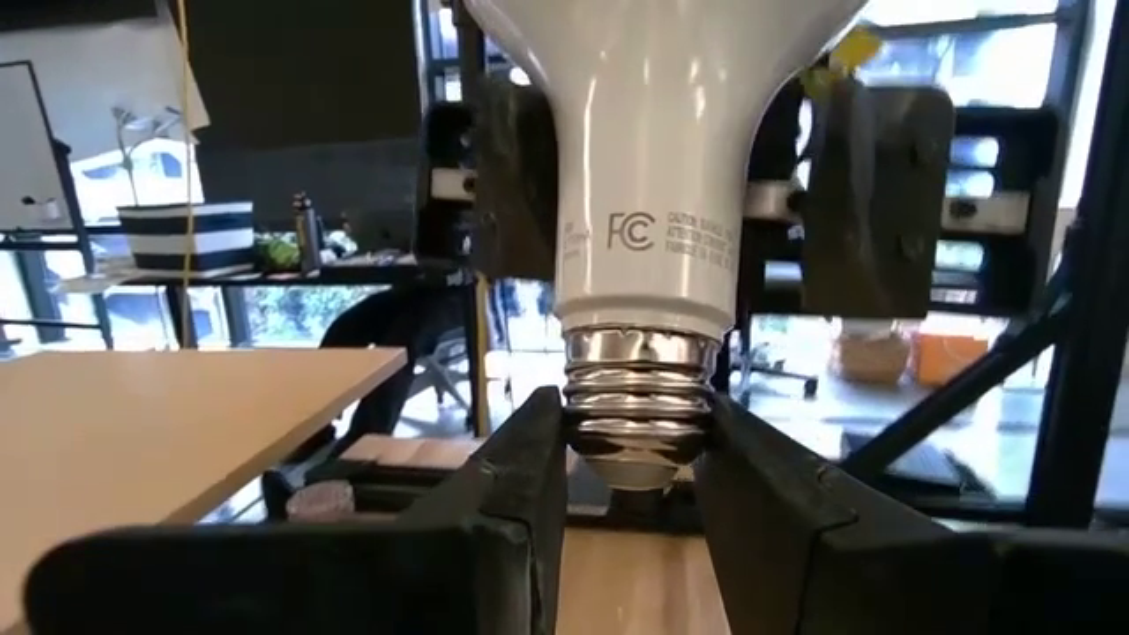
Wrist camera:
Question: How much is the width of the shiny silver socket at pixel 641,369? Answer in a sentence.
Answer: The breadth of the shiny silver socket at pixel 641,369 is about 25 millimeters.

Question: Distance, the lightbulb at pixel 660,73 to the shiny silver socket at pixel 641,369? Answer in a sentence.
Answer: The distance from the lightbulb at pixel 660,73 to the shiny silver socket at pixel 641,369 is 50 millimeters.

